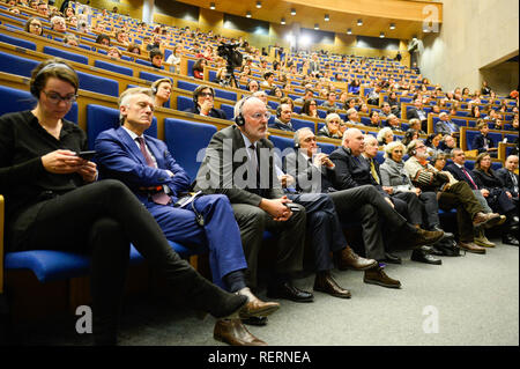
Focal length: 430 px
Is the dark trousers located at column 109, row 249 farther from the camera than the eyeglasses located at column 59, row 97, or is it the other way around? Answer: the eyeglasses
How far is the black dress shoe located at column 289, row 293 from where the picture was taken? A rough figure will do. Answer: approximately 239 centimeters
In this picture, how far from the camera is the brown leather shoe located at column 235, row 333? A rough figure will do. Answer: approximately 182 centimeters
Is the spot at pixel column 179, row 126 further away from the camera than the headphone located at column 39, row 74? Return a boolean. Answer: true
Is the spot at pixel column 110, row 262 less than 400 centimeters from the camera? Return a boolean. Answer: true
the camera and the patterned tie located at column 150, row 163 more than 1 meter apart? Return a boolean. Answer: true
